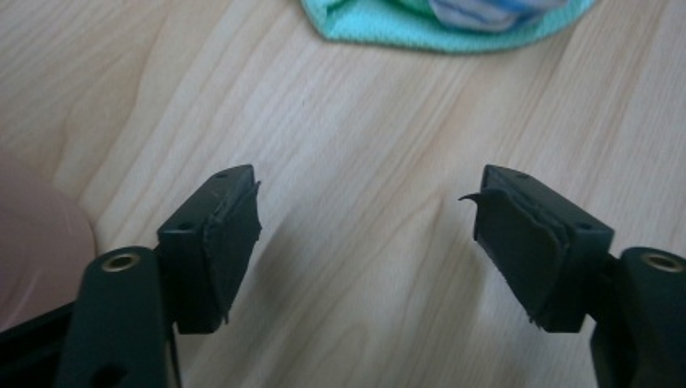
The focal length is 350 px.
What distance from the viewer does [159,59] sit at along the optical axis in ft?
0.457

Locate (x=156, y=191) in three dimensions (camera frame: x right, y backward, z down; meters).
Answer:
(-0.063, -0.118, -0.001)

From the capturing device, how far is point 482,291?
0.339ft

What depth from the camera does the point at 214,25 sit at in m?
0.145

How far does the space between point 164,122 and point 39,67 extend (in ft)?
0.207

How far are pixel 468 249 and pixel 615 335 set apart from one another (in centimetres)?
4.8

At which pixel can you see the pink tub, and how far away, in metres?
(31, 249), 0.083 metres

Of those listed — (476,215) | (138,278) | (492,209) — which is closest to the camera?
(138,278)

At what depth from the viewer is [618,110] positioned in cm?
12.4

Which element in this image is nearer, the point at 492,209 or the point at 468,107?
the point at 492,209

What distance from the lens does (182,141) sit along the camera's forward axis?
0.410 ft

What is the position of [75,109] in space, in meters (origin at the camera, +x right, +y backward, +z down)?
(-0.101, -0.132, -0.032)

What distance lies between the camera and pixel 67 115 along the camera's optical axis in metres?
0.131

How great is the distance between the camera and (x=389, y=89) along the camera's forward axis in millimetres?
130

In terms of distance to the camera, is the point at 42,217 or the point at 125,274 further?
the point at 42,217

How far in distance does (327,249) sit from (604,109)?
110 millimetres

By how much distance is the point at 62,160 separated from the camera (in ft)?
0.406

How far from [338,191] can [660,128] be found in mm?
114
